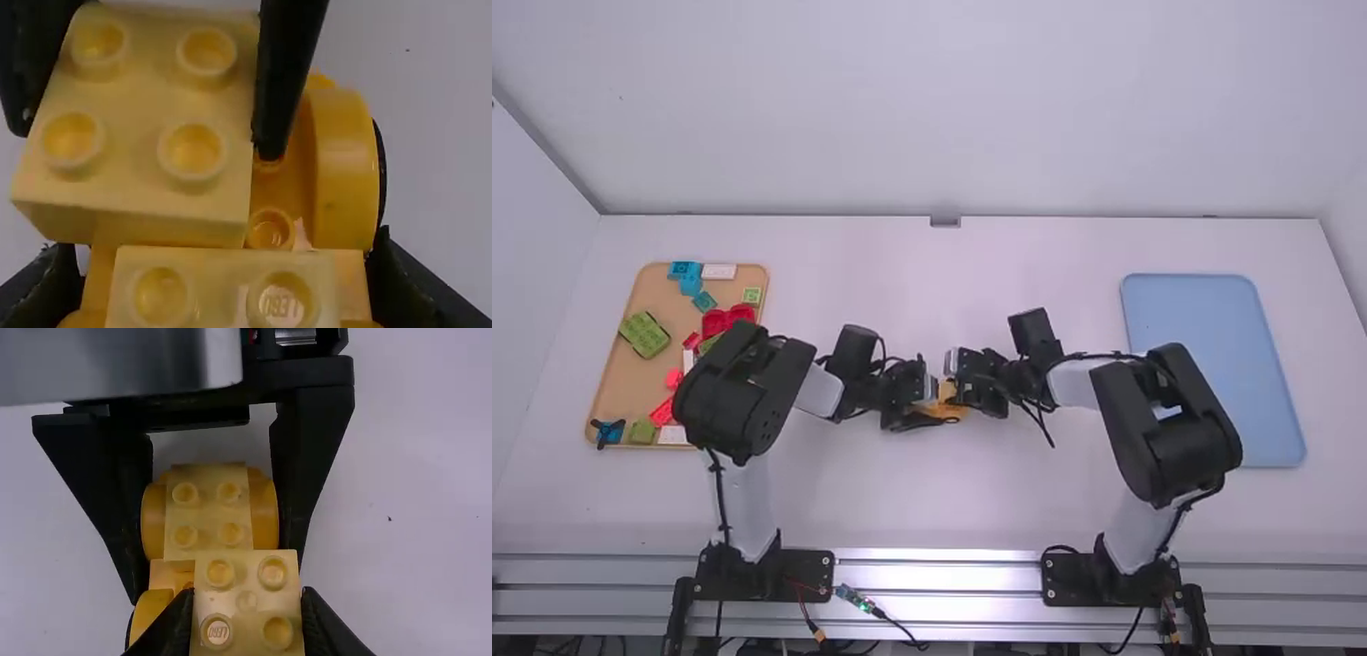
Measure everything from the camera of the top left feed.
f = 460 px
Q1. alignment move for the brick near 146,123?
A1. left 0.010m / up 0.040m

